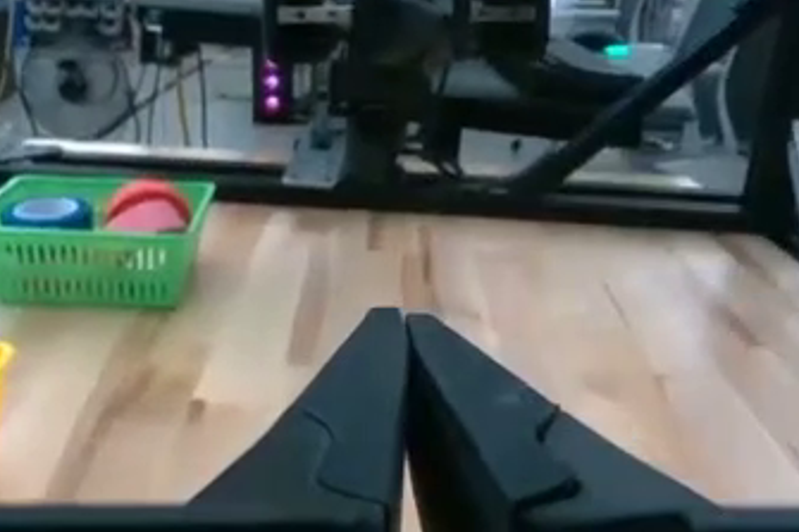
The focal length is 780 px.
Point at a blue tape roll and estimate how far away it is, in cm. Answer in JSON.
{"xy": [51, 213], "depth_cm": 52.0}
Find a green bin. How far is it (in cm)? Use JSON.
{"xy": [91, 270], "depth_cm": 49.3}
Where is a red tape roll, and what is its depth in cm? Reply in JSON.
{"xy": [149, 203], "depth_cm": 56.3}
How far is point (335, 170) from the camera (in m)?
0.73
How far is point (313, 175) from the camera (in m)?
0.72
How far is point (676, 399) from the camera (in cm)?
42.1
